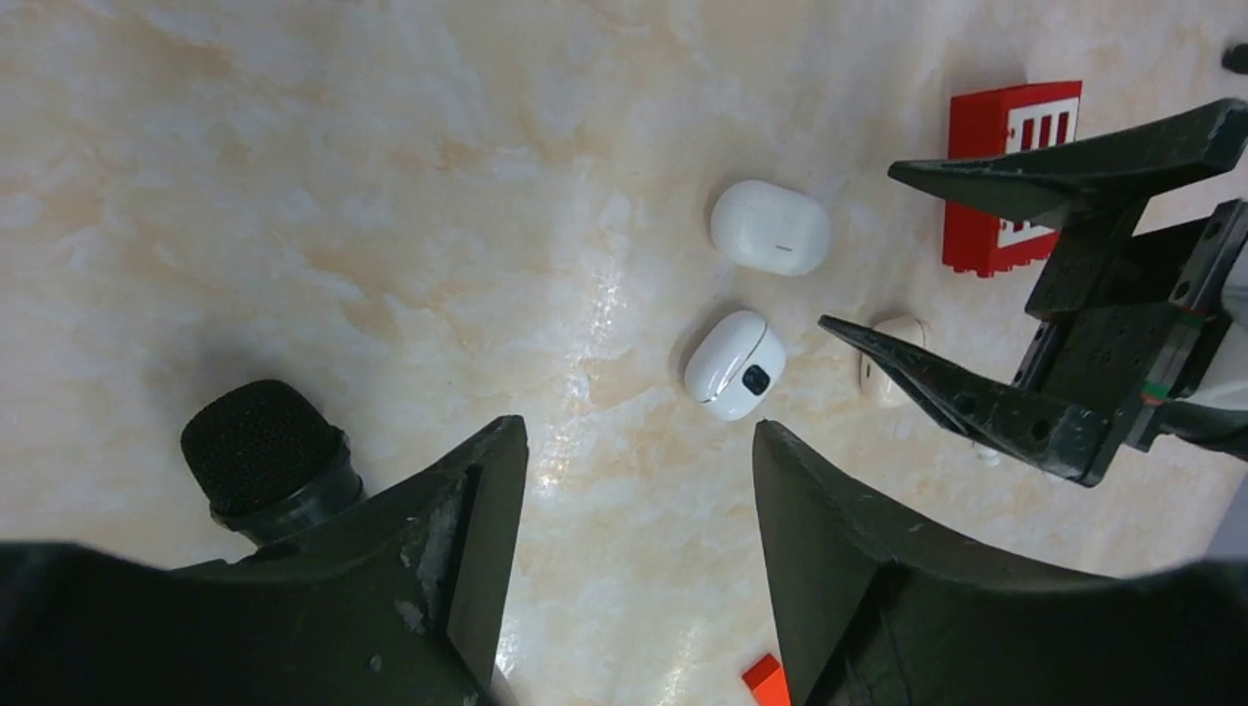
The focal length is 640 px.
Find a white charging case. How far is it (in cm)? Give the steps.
Location: (739, 359)
Edge pixels: (703, 404), (769, 327)
Size in the image = sqrt((769 - 703)^2 + (404 - 327)^2) = 101 px
Real size: about 5.0 cm
Distance = focal length * real size / size in the image = 640 * 5.0 / 101 = 31.7 cm
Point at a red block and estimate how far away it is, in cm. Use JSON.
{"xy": [1007, 121], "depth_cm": 32.8}
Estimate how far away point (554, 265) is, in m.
0.281
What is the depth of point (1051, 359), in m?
0.259
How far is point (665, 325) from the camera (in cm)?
31.5
